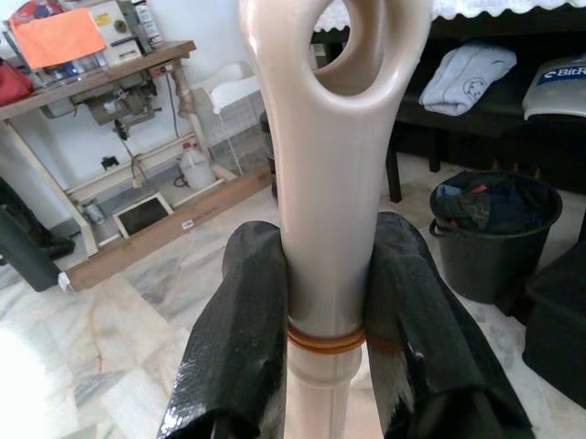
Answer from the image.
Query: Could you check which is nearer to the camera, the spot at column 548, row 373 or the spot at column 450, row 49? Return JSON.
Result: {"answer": "spot at column 548, row 373"}
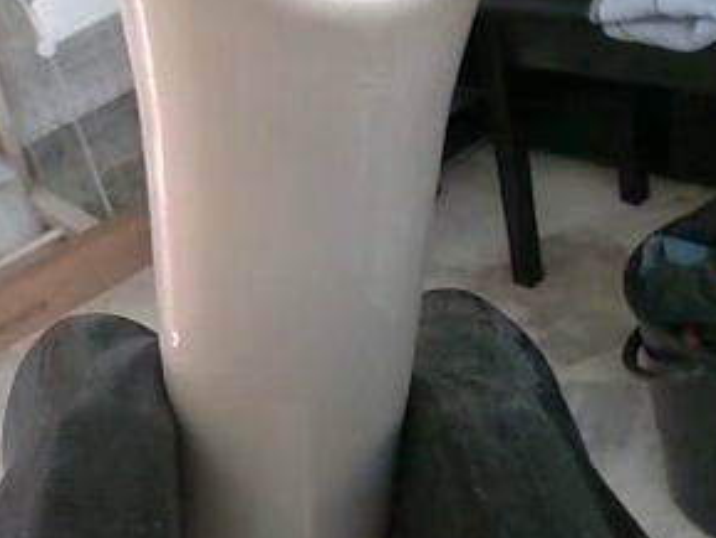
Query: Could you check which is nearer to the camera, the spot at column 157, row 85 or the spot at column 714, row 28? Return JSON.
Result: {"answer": "spot at column 157, row 85"}
